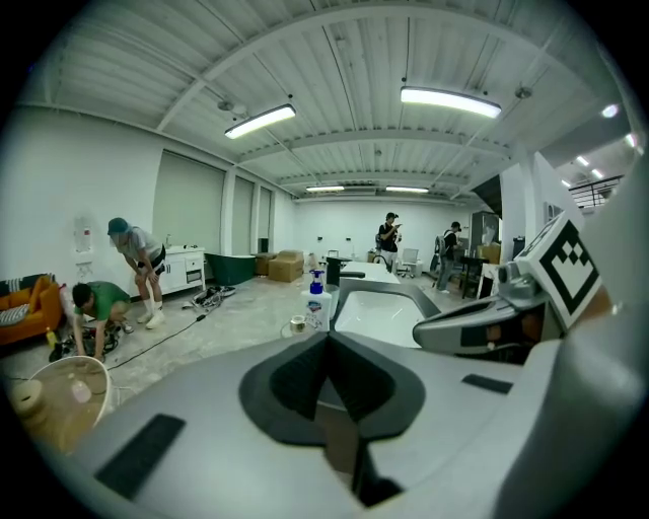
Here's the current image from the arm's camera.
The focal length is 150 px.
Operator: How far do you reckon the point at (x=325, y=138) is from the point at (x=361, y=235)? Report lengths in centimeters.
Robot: around 314.3 centimeters
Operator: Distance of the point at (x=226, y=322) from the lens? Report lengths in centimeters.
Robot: around 147.7 centimeters
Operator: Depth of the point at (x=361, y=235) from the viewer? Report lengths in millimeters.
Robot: around 4804 millimeters
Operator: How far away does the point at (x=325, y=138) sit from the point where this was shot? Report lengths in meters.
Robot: around 2.182 meters
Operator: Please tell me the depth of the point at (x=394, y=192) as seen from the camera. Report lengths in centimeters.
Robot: around 436.6 centimeters
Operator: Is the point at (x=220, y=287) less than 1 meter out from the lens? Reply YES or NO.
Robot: NO
